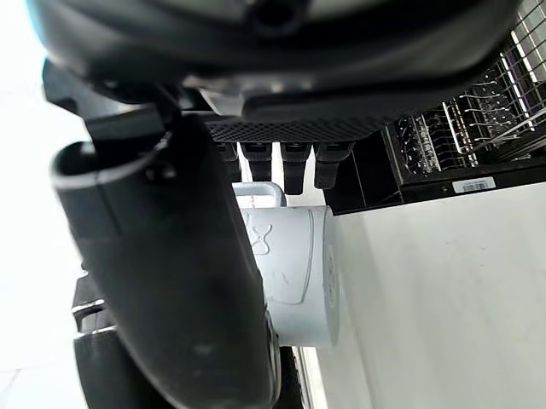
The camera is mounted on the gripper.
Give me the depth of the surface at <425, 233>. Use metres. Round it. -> ~0.31 metres
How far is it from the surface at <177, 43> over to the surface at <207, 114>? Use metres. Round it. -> ~0.02 metres
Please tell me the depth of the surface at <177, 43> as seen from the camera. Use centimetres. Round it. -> ~4 centimetres
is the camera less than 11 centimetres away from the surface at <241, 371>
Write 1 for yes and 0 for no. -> 1
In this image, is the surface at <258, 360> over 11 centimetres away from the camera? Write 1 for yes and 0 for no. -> 0
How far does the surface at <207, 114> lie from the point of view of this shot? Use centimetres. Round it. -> ~6 centimetres
